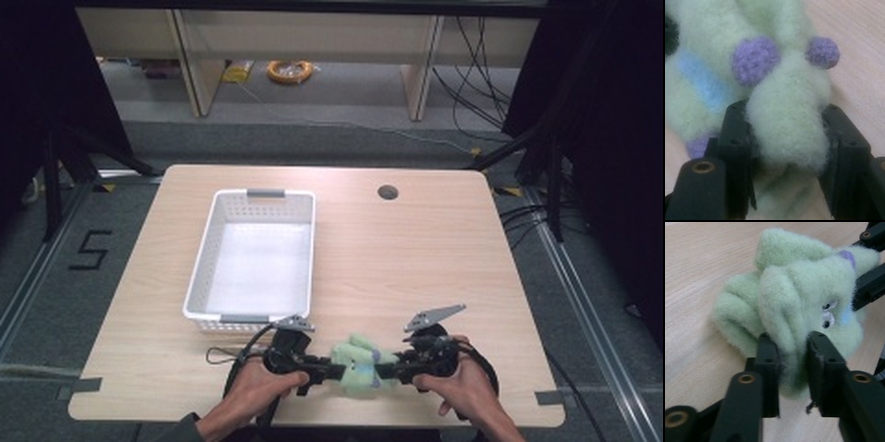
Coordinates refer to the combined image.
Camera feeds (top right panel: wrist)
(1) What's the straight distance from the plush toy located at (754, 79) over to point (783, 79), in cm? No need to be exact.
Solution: I get 1 cm.
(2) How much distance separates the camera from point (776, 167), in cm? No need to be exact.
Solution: It's 8 cm away.
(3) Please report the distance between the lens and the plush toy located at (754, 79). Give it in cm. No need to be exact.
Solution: Somewhere near 8 cm.
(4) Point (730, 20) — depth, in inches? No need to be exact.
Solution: That's 3 in.
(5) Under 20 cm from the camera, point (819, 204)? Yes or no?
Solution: Yes.
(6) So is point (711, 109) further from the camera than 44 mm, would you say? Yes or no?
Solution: Yes.
